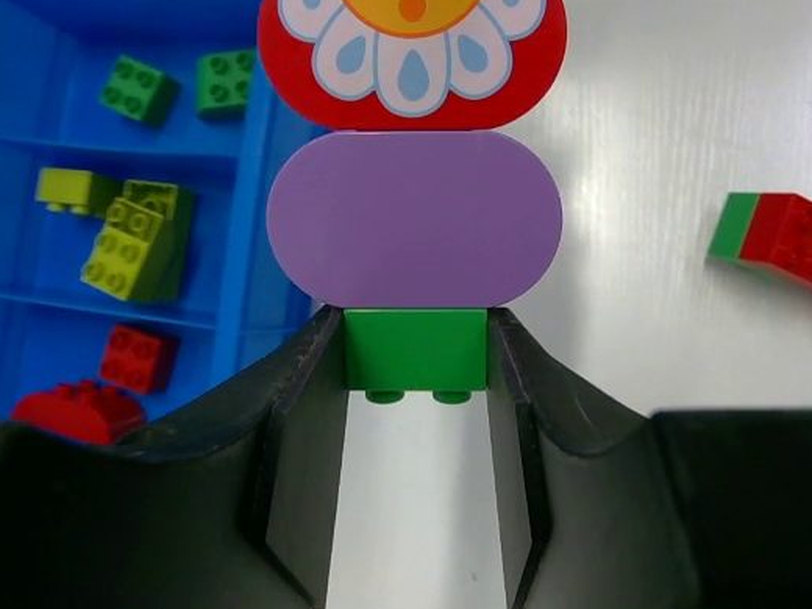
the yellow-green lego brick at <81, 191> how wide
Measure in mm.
24 millimeters

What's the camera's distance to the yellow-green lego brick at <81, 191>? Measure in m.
0.336 meters

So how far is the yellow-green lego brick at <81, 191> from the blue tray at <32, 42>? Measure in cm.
10.0 centimeters

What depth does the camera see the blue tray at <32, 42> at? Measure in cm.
35.6 centimeters

